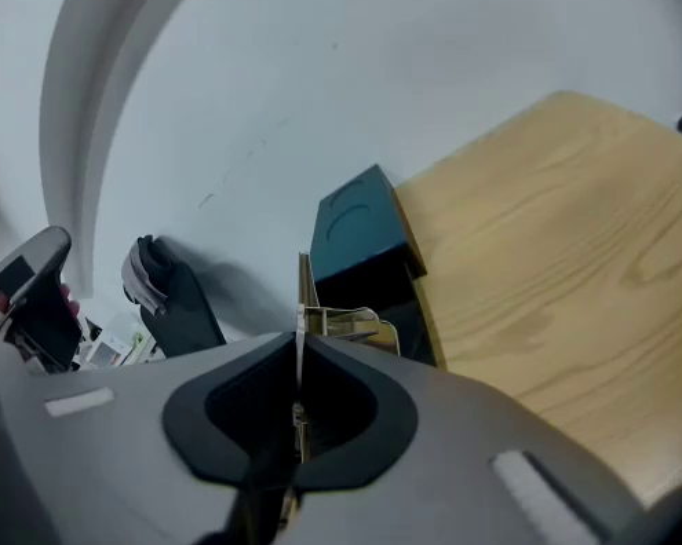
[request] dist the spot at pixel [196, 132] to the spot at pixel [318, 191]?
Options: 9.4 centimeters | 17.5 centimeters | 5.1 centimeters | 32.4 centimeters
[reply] 32.4 centimeters
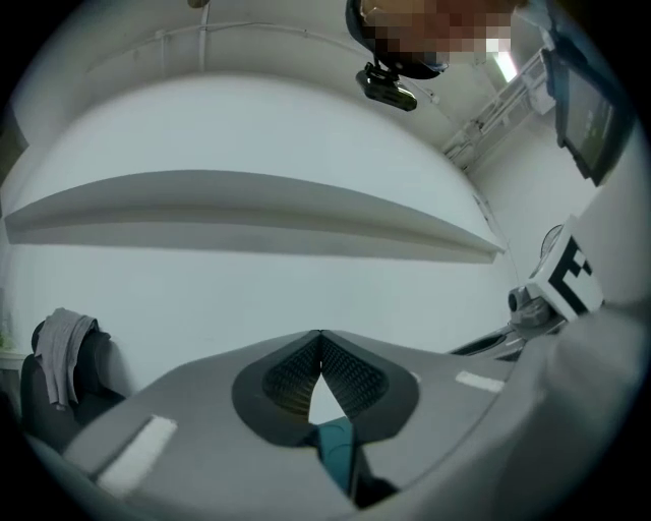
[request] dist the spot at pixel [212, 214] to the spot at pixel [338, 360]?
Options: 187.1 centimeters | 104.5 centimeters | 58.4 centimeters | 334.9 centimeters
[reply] 58.4 centimeters
